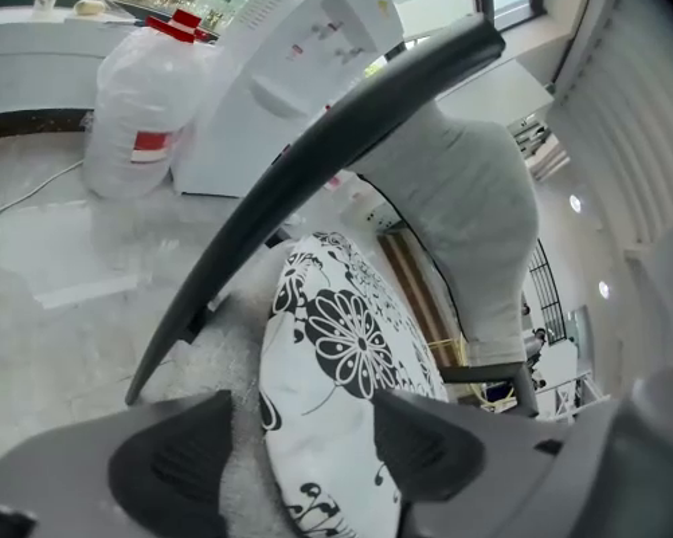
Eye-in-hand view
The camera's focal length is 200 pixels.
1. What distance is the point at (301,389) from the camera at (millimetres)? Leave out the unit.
91
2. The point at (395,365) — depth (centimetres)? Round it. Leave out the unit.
15
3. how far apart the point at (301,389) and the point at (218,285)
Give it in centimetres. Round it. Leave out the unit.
7
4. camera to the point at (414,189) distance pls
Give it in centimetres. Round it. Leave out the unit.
31
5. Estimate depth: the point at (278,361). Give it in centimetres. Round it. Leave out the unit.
10
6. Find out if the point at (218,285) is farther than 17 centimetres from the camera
no
